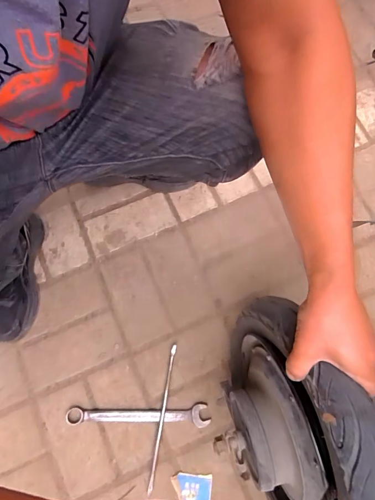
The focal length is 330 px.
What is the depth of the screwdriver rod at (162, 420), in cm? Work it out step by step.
Opposite edges: (174, 342), (149, 496)
True size parallel to the image plane ≈ 29.3 cm
Size in the image = √((174 - 149)² + (496 - 342)²) = 156 px
Depth = focal length · true size / size in the image = 330 · 29.3 / 156 = 62.0 cm
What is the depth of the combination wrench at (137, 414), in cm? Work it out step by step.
Opposite edges: (64, 418), (210, 418)
True size parallel to the image plane ≈ 27.5 cm
Size in the image = 210 - 64 = 146 px
Depth = focal length · true size / size in the image = 330 · 27.5 / 146 = 62.2 cm
